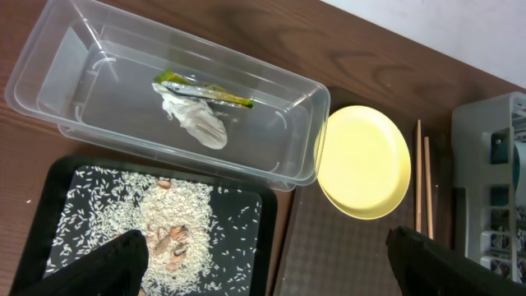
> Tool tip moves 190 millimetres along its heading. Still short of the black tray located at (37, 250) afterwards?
No
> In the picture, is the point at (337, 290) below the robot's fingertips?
Yes.
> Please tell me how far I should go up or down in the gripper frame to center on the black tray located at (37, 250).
It's 6.4 inches down in the gripper's frame.
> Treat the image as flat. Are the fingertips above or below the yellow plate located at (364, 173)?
In the image, the fingertips are below the yellow plate located at (364, 173).
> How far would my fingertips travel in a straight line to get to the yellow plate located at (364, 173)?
15.5 inches from the fingertips.
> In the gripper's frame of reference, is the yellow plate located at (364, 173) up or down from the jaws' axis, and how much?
You'd move 6.5 inches down.
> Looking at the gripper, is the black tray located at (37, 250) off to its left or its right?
Left, that's it.
